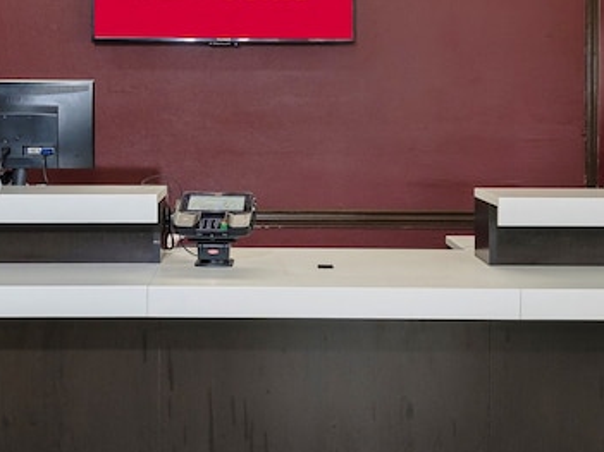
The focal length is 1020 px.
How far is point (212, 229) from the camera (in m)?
3.061
